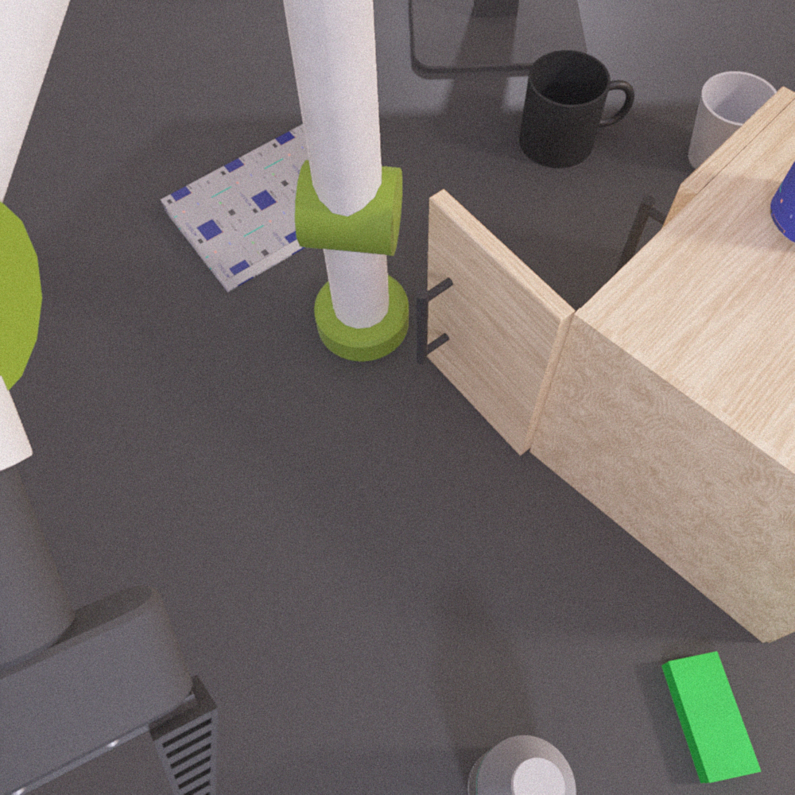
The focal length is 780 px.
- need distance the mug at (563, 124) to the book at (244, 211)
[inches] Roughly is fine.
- 14 inches
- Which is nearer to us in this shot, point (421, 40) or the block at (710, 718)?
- the block at (710, 718)
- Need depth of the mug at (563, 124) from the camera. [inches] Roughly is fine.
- 34 inches
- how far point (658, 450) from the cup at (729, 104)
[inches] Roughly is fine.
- 20 inches
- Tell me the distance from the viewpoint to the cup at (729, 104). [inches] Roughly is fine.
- 35 inches
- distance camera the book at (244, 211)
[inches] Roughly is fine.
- 34 inches
